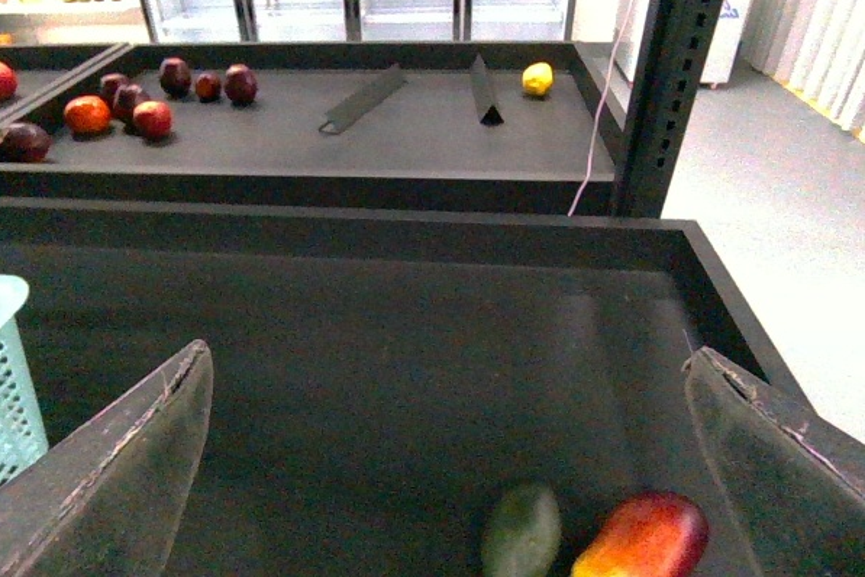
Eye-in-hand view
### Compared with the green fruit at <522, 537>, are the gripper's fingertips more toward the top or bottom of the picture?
top

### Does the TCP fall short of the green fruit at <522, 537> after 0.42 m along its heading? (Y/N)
N

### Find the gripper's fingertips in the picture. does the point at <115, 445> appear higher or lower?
lower

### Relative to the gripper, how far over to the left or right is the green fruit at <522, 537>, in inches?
right: 3.3

